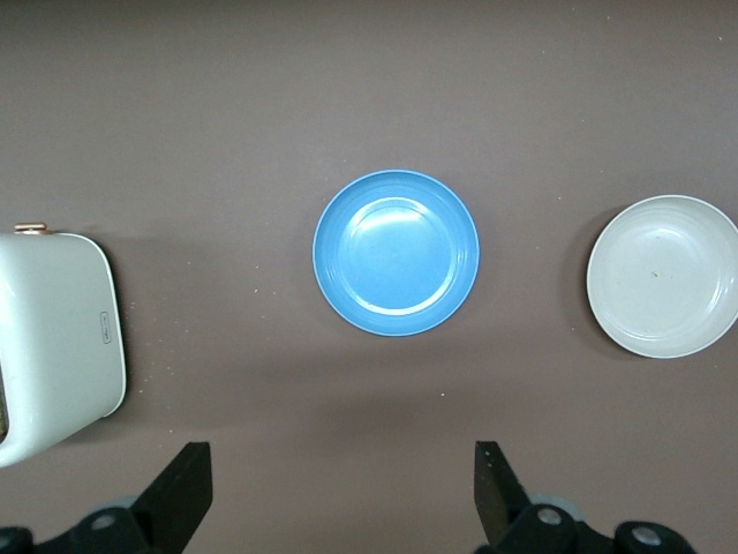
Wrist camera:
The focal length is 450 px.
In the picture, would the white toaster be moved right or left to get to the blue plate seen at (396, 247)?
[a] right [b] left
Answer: a
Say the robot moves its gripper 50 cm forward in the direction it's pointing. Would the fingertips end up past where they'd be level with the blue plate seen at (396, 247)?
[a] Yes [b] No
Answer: a
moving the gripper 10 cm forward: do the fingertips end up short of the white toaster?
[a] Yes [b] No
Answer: a
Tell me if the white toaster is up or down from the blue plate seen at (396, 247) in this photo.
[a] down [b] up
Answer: a
